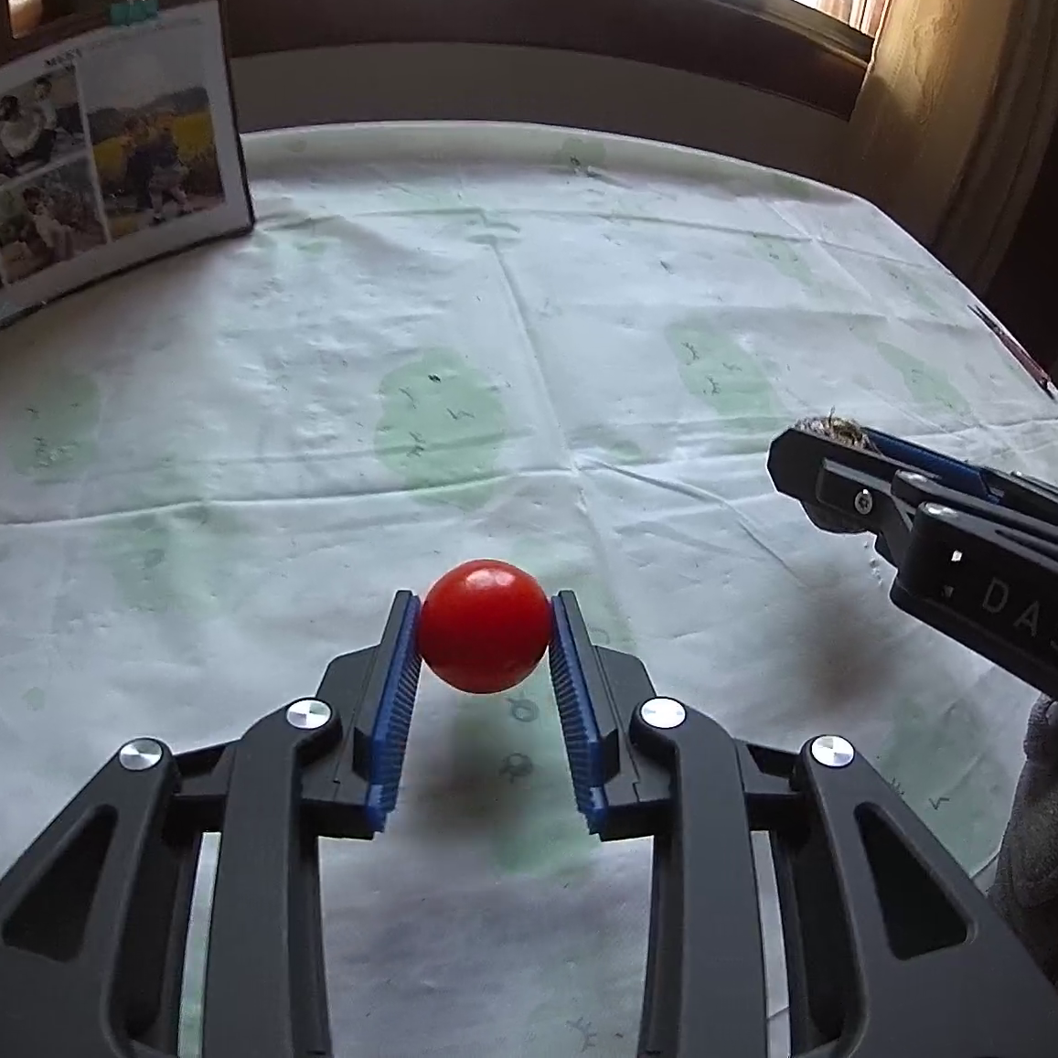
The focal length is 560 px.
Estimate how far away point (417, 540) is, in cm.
15.8
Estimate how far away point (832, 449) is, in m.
0.129
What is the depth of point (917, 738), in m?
0.119
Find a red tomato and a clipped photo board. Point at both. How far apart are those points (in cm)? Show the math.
Red tomato: at (484, 630), depth ≈ 10.6 cm
Clipped photo board: at (92, 155), depth ≈ 20.4 cm
Gap across the image ≈ 27.8 cm
Depth gap = 20.4 − 10.6 = 9.8 cm
Straight-line distance = √(gap across the image² + depth gap²) = √(27.8² + 9.8²) = 29.5 cm
